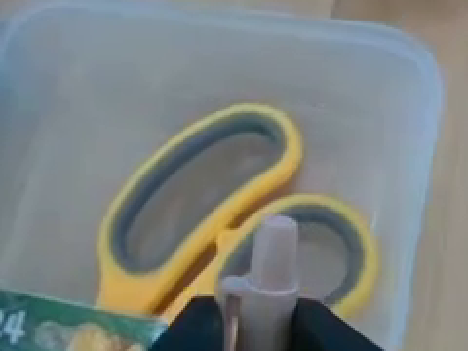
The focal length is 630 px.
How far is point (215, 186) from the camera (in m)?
0.194
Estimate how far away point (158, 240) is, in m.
0.190
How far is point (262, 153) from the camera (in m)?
0.195
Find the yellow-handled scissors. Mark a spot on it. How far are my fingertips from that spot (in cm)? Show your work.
Where the fingertips would meet: at (263, 333), depth: about 11.0 cm
Yellow-handled scissors: at (145, 291), depth: about 18.1 cm
Ahead = object depth - fingertip depth = 18.1 - 11.0 = 7.1 cm
Right of the fingertips: about -2.7 cm
Down from the fingertips: about 0.0 cm
Distance = sqrt(ahead^2 + right^2 + down^2) = sqrt(7.1^2 + (-2.7)^2 + 0.0^2) = 7.6 cm
